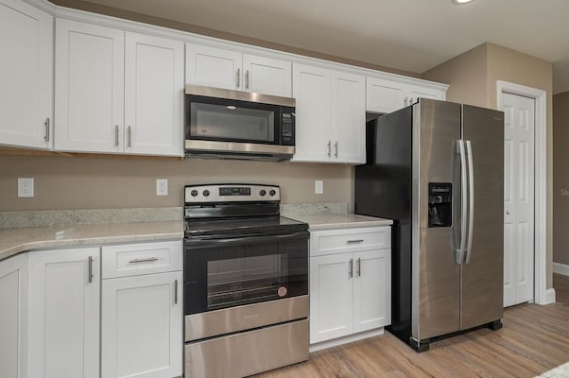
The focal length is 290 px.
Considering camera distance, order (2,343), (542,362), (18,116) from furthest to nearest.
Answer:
1. (542,362)
2. (18,116)
3. (2,343)

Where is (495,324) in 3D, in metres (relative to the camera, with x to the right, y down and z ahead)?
(1.76, 1.13, 2.32)

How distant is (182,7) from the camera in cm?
219

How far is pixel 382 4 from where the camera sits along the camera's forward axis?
2.12 meters

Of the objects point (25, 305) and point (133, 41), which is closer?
point (25, 305)

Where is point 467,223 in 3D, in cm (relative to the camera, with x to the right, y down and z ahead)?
(136, 26, 208)

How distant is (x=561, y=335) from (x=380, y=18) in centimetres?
295

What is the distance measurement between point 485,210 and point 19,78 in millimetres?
3168

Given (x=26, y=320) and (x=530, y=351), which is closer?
(x=26, y=320)

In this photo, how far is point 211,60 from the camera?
80.7 inches

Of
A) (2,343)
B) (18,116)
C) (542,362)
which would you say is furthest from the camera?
(542,362)

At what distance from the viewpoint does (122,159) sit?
212 cm

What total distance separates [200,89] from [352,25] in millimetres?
1403

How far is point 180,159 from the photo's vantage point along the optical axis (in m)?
2.22

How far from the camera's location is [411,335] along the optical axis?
6.81 feet

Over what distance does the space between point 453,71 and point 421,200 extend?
1804 mm

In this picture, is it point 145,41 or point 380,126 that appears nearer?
point 145,41

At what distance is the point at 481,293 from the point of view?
2.22 m

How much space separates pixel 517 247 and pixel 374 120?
200 cm

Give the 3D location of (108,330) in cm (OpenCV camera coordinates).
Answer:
(-94, 75, 154)

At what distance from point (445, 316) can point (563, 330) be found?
118 centimetres

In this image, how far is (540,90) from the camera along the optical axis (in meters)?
2.89

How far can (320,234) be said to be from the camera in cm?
203
